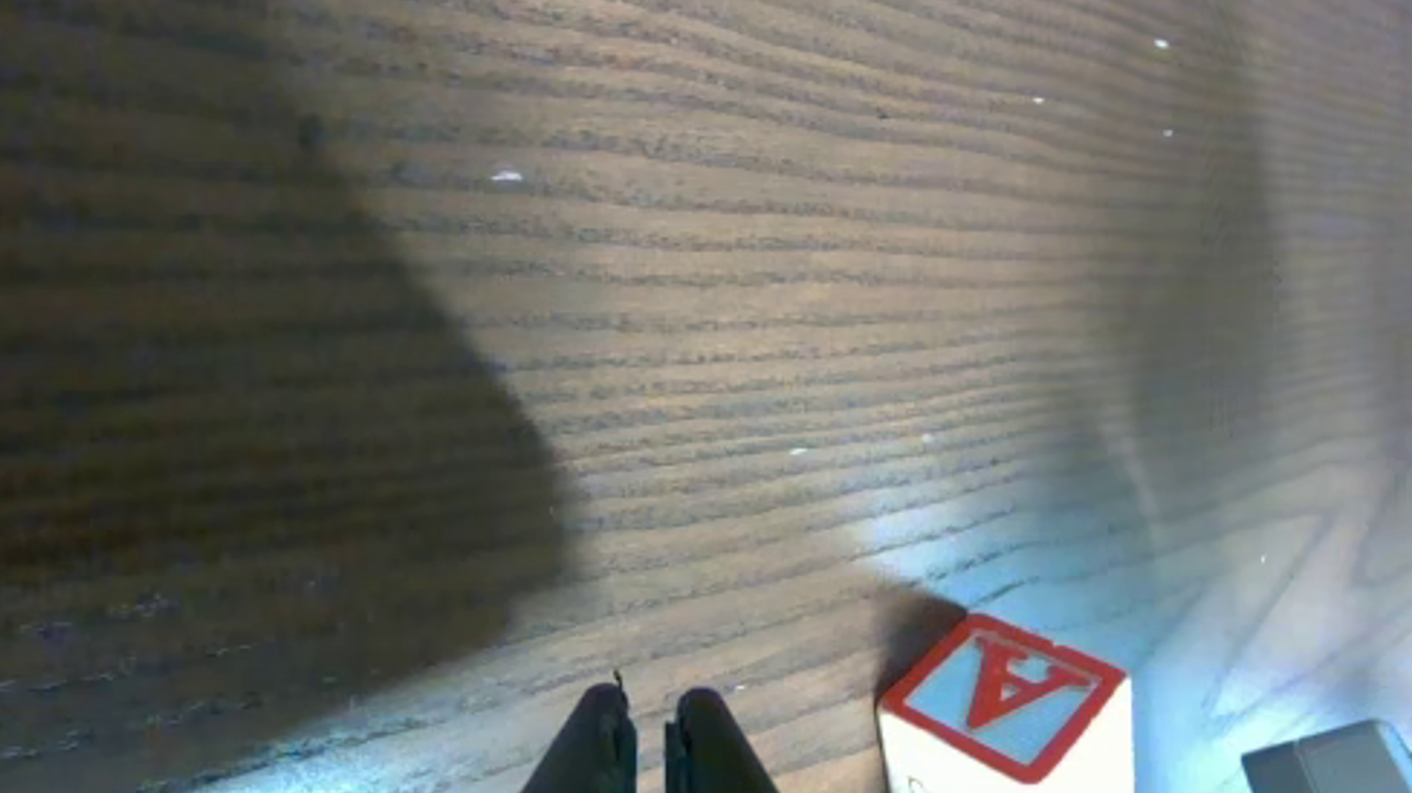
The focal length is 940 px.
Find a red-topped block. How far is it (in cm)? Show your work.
Location: (1008, 710)
Edge pixels: (886, 768), (1132, 768)
Size in the image = 1132 - 886 = 246 px
Real size ~ 4.0 cm
Depth = focal length * real size / size in the image = 940 * 4.0 / 246 = 15.3 cm
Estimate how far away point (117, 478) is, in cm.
7.7
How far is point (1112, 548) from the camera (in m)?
0.21
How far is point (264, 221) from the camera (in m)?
0.08
